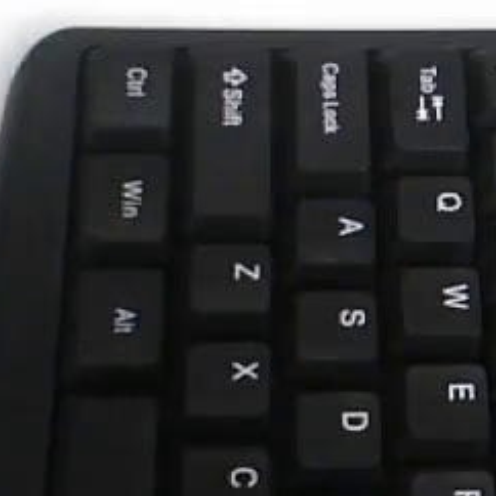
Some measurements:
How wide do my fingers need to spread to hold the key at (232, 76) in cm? 1.4 centimeters
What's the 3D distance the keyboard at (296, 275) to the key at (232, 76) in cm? 4.3 centimeters
